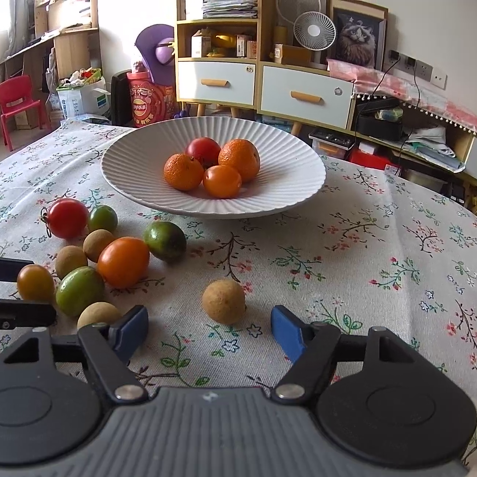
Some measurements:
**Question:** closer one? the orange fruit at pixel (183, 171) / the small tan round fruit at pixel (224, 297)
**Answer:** Going with the small tan round fruit.

